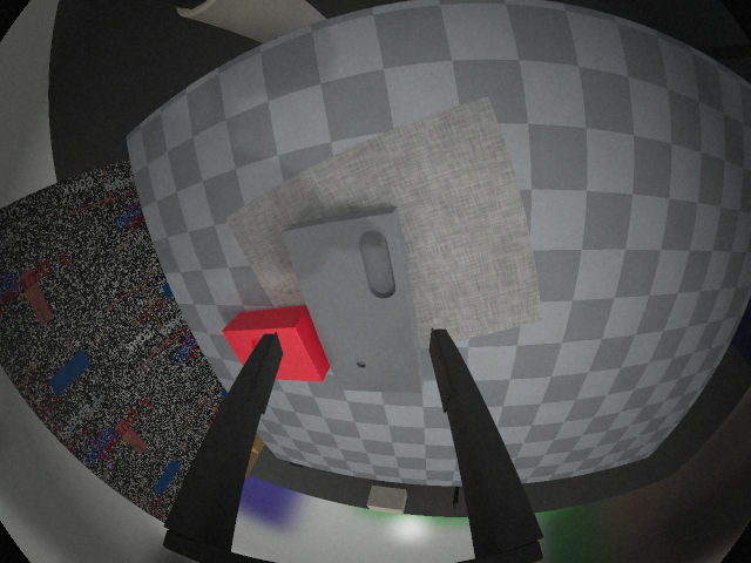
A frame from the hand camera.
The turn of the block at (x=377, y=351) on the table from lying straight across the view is 78 deg.
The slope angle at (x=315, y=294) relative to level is 0 deg.
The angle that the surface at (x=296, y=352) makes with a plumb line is 90 deg.
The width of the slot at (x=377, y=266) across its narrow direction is 23 mm.
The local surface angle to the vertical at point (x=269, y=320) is 0 deg.
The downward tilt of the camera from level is 59 deg.
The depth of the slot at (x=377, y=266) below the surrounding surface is 8 mm.
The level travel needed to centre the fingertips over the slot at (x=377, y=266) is 19 mm.
